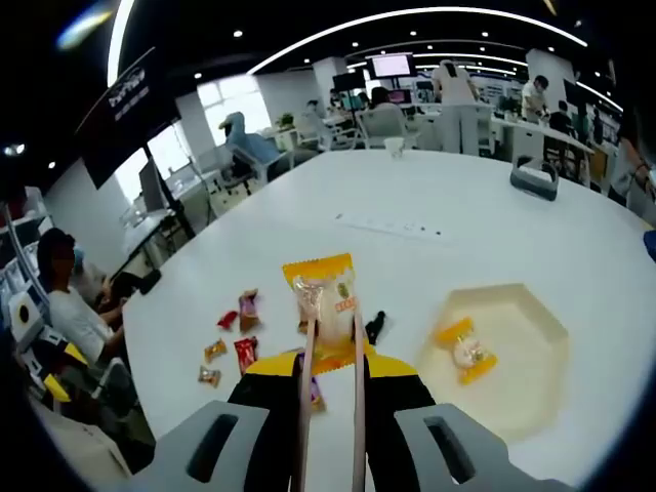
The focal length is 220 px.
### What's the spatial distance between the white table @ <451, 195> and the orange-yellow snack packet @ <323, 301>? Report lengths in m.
0.503

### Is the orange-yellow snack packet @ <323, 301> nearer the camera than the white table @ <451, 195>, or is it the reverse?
orange-yellow snack packet

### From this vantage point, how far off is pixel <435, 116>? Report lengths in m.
1.868

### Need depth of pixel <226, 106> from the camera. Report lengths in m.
3.658

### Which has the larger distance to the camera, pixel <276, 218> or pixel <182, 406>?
pixel <276, 218>

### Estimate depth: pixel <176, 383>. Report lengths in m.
0.242

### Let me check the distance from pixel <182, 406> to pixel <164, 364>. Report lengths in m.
0.109

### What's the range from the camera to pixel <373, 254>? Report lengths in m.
0.379

